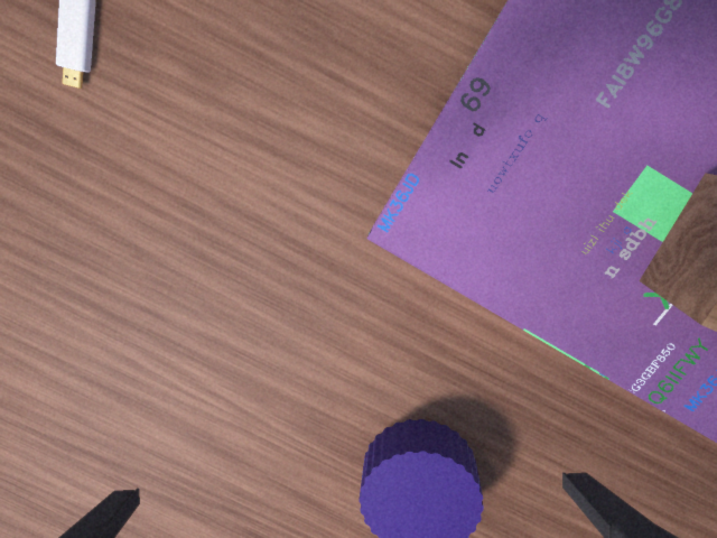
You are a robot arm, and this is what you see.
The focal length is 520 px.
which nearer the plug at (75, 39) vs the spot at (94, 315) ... plug at (75, 39)
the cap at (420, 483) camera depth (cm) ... 23.1
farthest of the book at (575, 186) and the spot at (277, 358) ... spot at (277, 358)
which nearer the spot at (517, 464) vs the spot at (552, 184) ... spot at (552, 184)
